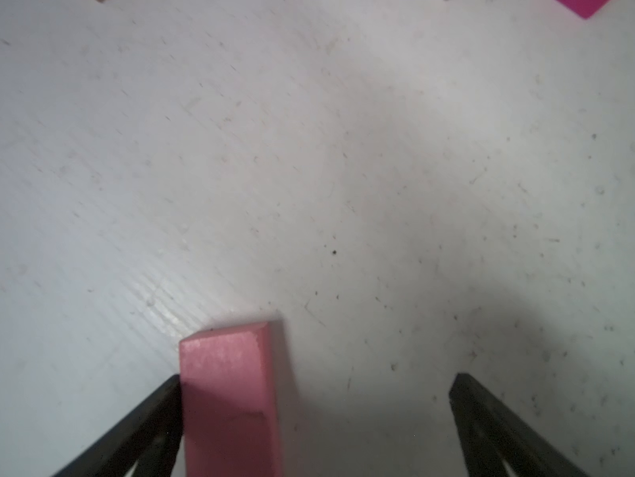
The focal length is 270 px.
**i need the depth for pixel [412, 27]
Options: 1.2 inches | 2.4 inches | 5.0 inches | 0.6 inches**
5.0 inches

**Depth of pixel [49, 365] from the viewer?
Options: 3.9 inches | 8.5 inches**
3.9 inches

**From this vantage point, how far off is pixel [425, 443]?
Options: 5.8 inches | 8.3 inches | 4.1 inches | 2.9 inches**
4.1 inches

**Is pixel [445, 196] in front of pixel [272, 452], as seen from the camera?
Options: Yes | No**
No

